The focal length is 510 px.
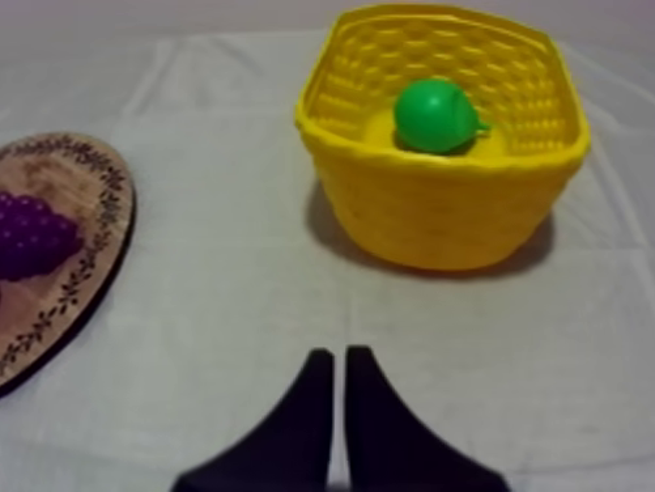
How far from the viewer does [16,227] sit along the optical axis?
1.095 ft

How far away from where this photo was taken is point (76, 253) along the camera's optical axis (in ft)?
1.17

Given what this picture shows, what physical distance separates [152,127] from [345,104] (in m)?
0.20

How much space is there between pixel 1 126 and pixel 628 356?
2.199 feet

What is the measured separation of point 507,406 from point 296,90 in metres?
0.37

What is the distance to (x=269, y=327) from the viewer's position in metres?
0.32

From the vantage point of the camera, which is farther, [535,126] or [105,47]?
[105,47]

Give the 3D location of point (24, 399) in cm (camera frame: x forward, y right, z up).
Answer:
(28.1, -20.1, -10.0)

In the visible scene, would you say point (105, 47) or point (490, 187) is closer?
point (490, 187)

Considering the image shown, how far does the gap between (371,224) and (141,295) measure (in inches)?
6.51

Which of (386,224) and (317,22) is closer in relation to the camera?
(386,224)

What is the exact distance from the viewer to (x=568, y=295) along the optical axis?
1.049ft

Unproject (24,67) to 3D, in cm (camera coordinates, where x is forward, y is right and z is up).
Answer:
(62.5, -45.4, 26.3)

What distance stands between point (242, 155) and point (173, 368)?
209mm

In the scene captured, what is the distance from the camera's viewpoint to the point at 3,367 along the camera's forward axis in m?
0.29

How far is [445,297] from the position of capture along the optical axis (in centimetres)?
32.5

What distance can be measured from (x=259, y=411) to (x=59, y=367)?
14.2 cm

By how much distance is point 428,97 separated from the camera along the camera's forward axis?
0.38m

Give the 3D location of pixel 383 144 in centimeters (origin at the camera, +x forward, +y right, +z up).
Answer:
(43.3, 4.8, 8.8)

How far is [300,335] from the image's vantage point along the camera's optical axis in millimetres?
311

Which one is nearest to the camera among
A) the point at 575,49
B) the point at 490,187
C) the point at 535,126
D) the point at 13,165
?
the point at 490,187

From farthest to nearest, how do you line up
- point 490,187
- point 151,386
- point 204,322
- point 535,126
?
point 535,126 → point 204,322 → point 151,386 → point 490,187

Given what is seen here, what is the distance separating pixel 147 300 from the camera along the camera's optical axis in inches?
13.15
